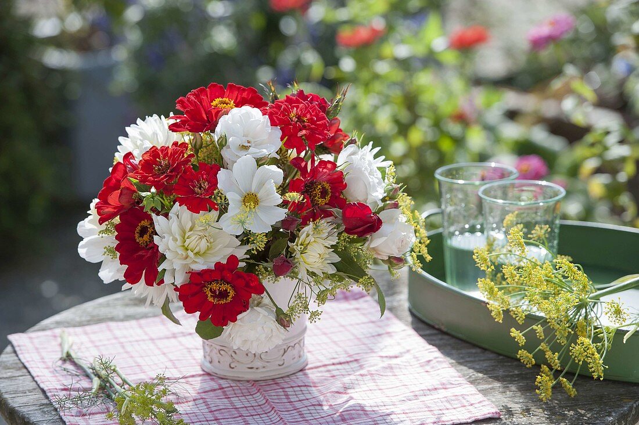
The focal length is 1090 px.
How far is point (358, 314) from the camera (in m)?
1.153
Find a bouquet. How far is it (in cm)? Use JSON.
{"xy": [249, 210], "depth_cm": 87.2}
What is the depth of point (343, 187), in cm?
90.0
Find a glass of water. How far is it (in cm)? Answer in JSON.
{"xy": [466, 216], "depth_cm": 109.5}
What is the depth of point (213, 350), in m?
1.003
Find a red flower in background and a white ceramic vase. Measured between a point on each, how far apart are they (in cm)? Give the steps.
Red flower in background: pixel (212, 105), depth: about 93.2 cm
White ceramic vase: pixel (264, 360), depth: about 99.5 cm
Gap in the image plane: about 23.1 cm
Depth gap = 99.5 - 93.2 = 6.3 cm
Distance = sqrt(gap in the image plane^2 + depth gap^2) = sqrt(23.1^2 + 6.3^2) = 23.9 cm
